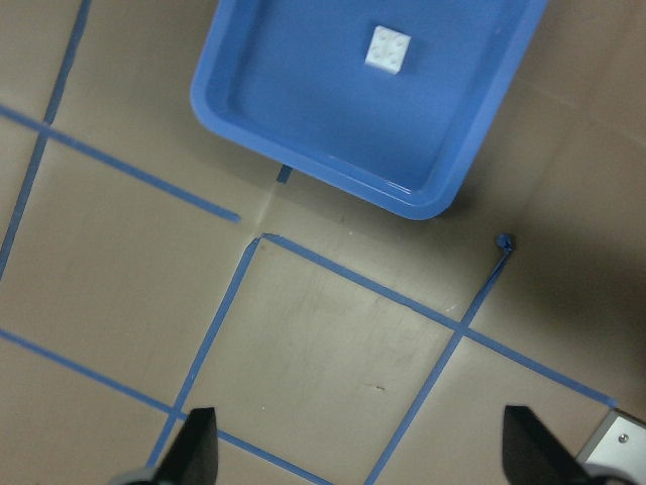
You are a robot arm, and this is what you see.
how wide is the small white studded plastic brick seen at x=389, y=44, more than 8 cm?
no
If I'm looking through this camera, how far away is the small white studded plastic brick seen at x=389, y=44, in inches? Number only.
16.7
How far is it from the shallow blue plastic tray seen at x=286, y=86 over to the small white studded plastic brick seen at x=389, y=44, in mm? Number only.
104
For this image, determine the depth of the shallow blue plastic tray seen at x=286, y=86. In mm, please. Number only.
455
